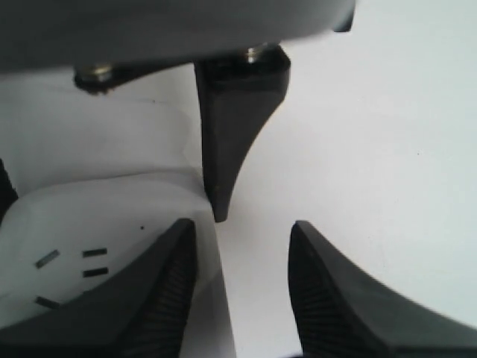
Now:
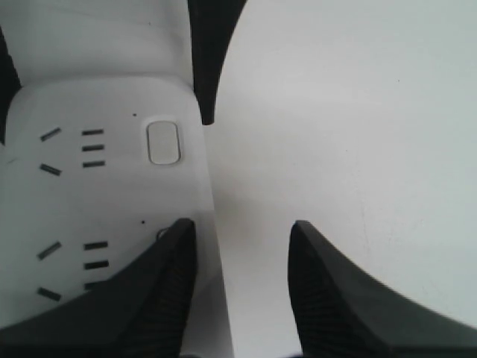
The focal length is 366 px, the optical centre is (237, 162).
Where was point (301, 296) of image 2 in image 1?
on the gripper
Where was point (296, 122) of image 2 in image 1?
[317, 213]
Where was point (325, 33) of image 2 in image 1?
[342, 110]
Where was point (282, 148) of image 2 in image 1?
hidden
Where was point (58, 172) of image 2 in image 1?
hidden
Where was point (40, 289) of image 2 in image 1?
moved
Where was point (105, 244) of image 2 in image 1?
moved
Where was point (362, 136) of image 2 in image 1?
[388, 227]
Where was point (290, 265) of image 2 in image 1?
on the gripper
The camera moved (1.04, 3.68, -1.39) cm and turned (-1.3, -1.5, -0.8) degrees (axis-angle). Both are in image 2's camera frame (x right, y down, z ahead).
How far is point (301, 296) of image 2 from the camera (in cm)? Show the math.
In image 1: it moves with the camera, so can't triangulate
Estimated depth ≈ 10.3 cm
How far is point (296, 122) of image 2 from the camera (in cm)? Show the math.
In image 1: (317, 213)
Lens distortion: small
Without the rotation = (317, 213) rotated by (1.3, 1.5, 0.8) degrees = (326, 206)
Disparity in y = 206 - 122 = 84 px
Pixels from centre = 206 - 162 = 44 px
Depth = (focal length * move down - pixels from centre * move ahead) / disparity = (366 * 3.68 - 44 * (-1.39)) / 84 = (1346.88 - (-61.16)) / 84 = 1408.04 / 84 = 16.8 cm
